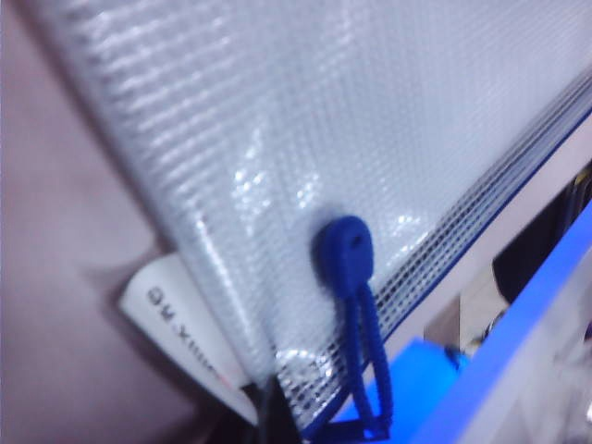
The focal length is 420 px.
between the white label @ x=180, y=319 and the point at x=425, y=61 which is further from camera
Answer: Between the white label @ x=180, y=319 and the point at x=425, y=61, the more distant from the lens is the point at x=425, y=61.
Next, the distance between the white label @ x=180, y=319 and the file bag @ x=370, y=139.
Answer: From the white label @ x=180, y=319 to the file bag @ x=370, y=139 it is 0.062 metres.
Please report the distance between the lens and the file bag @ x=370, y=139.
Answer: The file bag @ x=370, y=139 appears at a camera distance of 0.105 metres.
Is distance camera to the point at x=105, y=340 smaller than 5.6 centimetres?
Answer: no
